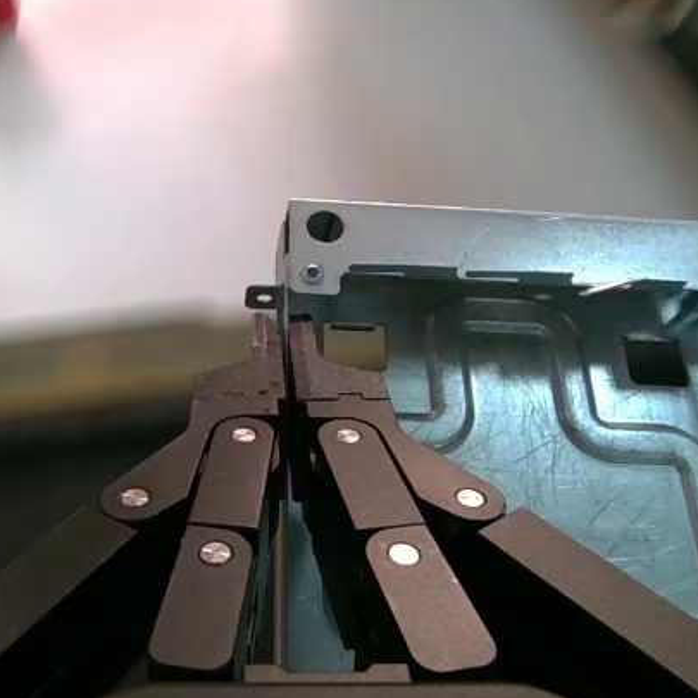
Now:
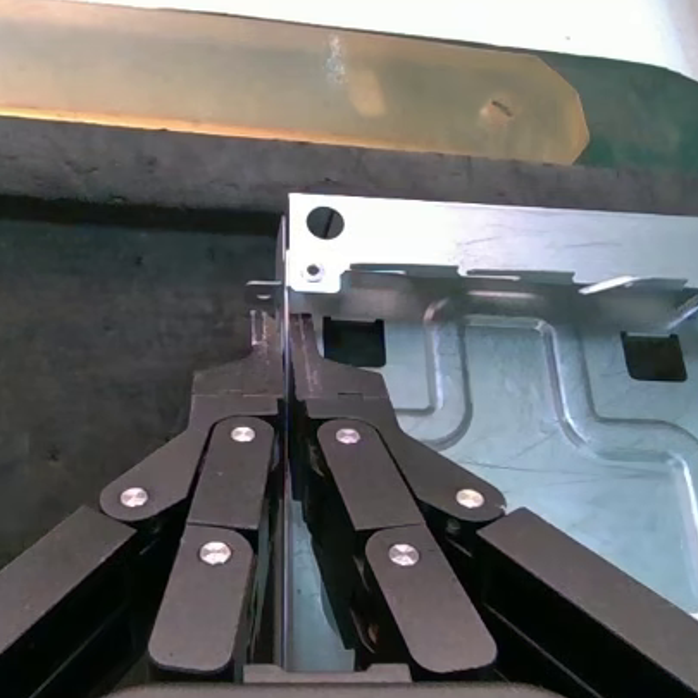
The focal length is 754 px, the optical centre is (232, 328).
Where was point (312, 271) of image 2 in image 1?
moved
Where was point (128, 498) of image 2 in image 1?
on the gripper
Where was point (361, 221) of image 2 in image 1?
moved
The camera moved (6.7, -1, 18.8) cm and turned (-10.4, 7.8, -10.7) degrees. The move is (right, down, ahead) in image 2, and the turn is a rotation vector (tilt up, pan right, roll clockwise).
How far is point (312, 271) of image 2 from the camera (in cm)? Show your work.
In image 1: it moved, so can't triangulate
Estimated depth ≈ 14.8 cm
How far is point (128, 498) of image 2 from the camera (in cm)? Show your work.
In image 1: it moves with the camera, so can't triangulate
Estimated depth ≈ 10.0 cm
